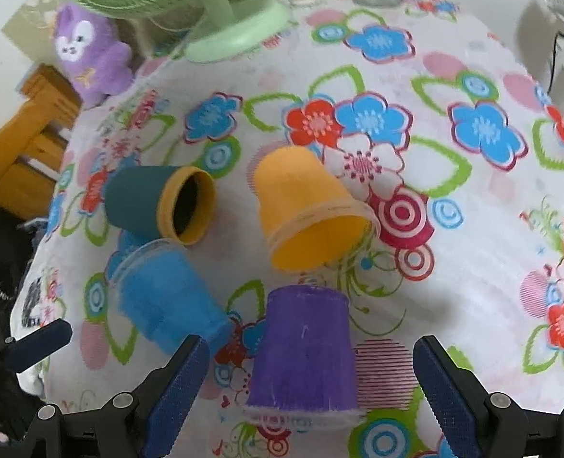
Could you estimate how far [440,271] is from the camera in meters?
0.190

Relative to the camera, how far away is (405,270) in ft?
0.650

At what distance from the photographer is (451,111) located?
0.234m

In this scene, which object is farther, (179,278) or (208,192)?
(208,192)

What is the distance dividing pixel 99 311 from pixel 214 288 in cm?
15.5

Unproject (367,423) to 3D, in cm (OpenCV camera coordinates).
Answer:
(5.7, 13.4, 16.6)

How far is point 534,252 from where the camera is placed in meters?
0.169

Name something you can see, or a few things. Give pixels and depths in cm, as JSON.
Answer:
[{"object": "already inverted purple cup", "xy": [303, 355], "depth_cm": 14.4}]

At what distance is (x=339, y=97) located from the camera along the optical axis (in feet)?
0.897

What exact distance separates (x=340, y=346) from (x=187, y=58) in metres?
0.447

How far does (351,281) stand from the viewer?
20.7 centimetres

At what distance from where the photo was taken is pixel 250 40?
34.9cm

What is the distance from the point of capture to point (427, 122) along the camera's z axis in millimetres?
236

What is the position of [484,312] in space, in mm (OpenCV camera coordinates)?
(144, 57, 169)

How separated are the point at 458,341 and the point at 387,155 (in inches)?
6.26

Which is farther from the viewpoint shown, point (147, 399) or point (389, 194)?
point (389, 194)

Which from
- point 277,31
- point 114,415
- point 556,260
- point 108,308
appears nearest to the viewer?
point 114,415

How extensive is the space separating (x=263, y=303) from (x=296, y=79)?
0.240m
